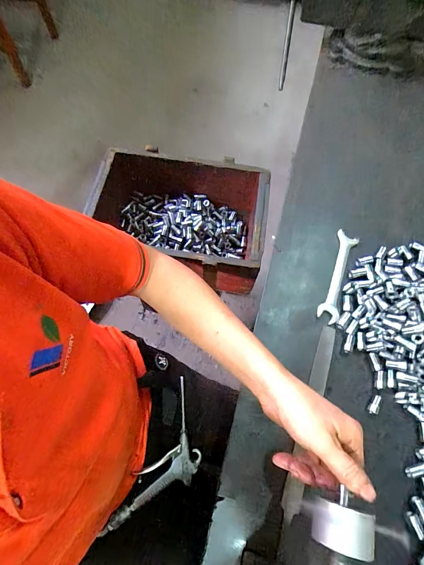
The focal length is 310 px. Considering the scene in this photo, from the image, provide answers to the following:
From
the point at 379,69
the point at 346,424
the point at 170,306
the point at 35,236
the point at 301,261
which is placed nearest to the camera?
the point at 35,236

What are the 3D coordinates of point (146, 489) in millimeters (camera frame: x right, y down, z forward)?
(-104, 327, 490)

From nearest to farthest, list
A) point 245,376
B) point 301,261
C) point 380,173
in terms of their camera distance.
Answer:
1. point 245,376
2. point 301,261
3. point 380,173

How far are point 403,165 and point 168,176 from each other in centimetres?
49.8

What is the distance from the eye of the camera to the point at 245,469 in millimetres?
414

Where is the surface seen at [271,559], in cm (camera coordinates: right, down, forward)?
(7.0, 33.1, 37.0)

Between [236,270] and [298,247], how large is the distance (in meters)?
0.12

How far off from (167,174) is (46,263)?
525mm

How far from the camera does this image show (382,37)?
2.200 ft

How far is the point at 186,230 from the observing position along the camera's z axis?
0.68 m

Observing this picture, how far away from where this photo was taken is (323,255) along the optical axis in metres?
0.55

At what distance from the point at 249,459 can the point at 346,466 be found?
0.628 ft

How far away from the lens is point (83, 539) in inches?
12.38

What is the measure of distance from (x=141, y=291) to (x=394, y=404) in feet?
1.28

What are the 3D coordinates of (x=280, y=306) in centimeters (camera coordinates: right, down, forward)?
(10.9, 3.9, 49.6)

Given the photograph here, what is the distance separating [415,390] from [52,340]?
475 mm

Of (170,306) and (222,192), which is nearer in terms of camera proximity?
(170,306)

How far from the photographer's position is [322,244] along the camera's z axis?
0.56 metres

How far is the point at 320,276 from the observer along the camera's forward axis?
0.53 metres

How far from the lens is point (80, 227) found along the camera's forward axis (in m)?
0.28

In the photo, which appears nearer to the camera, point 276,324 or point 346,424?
point 346,424

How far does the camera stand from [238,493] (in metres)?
0.40

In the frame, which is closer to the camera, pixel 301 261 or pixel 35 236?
pixel 35 236
